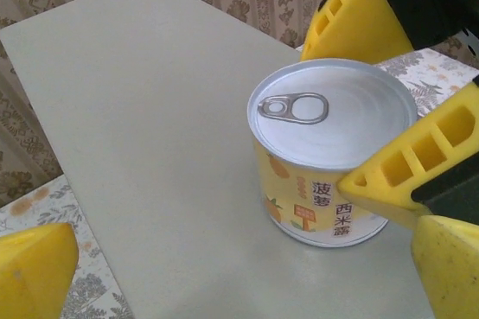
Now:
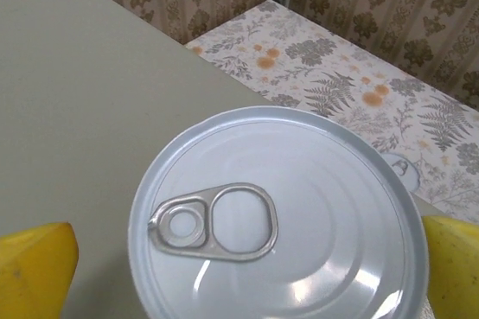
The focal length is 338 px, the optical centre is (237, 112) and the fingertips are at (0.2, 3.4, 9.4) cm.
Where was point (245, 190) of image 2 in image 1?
[312, 96]
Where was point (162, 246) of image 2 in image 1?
[264, 114]
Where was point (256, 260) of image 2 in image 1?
[315, 123]
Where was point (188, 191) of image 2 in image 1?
[280, 94]
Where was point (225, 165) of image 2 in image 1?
[302, 85]
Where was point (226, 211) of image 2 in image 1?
[301, 104]
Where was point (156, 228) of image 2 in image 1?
[261, 107]
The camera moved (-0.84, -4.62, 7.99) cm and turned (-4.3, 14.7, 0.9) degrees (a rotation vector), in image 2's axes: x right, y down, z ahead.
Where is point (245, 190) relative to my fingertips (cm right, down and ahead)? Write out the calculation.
In image 1: (312, 96)
Lens distortion: small
Corrected for the turn = (312, 96) rotated by (4.3, -14.7, -0.9) degrees = (224, 70)
Shift in y = 70 - 190 = -120 px
Pixels from centre = 70 - 112 = -42 px
Depth = (focal length * move down - pixels from centre * move ahead) / shift = (338 * (-4.62) - (-42) * 7.99) / (-120) = (-1561.56 - (-335.58)) / (-120) = -1225.98 / (-120) = 10.2 cm
Right of the camera = (x - centre x) * depth / focal length = (245 - 237) * 10.2 / 338 = 0.2 cm
Down from the camera = (y - centre y) * depth / focal length = (190 - 112) * 10.2 / 338 = 2.4 cm
Offset = (right, down, depth) - fingertips = (0.2, 2.4, 10.2) - (0.2, 3.4, 9.4) = (0.0, -1.0, 0.8) cm
If I closed now, would that point be between the fingertips? maybe
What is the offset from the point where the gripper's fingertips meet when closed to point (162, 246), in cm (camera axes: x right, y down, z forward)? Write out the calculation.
In image 1: (264, 114)
Lens distortion: small
Corrected for the turn = (264, 114) rotated by (4.3, -14.7, -0.9) degrees = (176, 89)
Shift in y = 89 - 246 = -157 px
Pixels from centre = 89 - 112 = -23 px
Depth = (focal length * move down - pixels from centre * move ahead) / shift = (338 * (-4.62) - (-23) * 7.99) / (-157) = (-1561.56 - (-183.77)) / (-157) = -1377.79 / (-157) = 8.8 cm
Right of the camera = (x - centre x) * depth / focal length = (162 - 237) * 8.8 / 338 = -2.0 cm
Down from the camera = (y - centre y) * depth / focal length = (246 - 112) * 8.8 / 338 = 3.5 cm
Offset = (right, down, depth) - fingertips = (-2.0, 3.5, 8.8) - (0.2, 3.4, 9.4) = (-2.2, 0.1, -0.6) cm
If I closed now, would that point be between the fingertips? maybe
